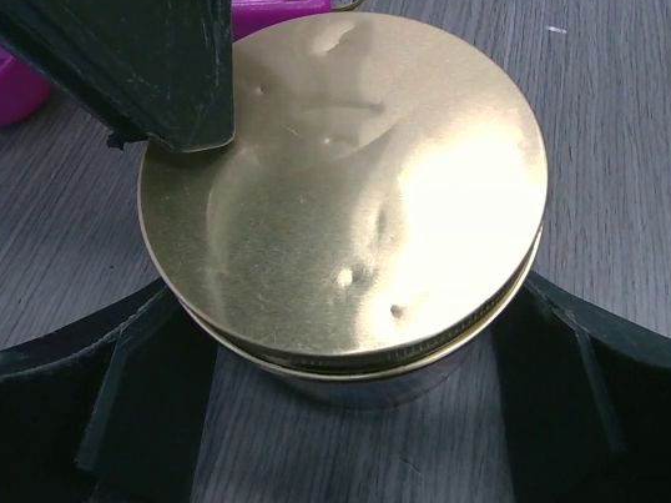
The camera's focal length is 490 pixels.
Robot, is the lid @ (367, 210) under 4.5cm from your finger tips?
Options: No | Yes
No
